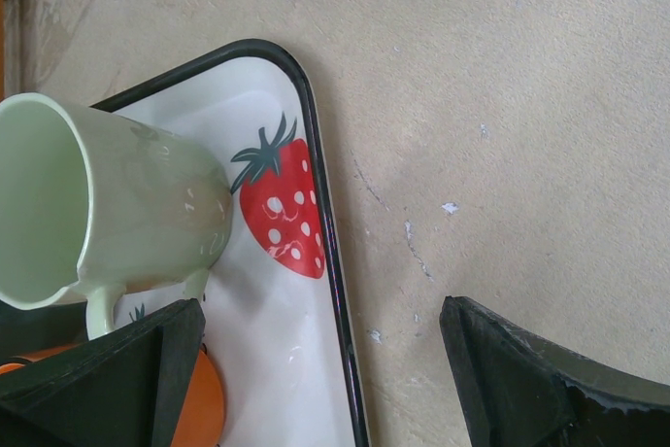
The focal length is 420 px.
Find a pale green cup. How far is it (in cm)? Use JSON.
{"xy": [97, 208], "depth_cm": 15.1}
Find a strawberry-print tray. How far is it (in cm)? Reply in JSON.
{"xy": [231, 101], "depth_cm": 23.1}
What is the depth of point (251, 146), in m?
0.23
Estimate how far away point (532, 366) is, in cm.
8.4
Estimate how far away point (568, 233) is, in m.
0.17
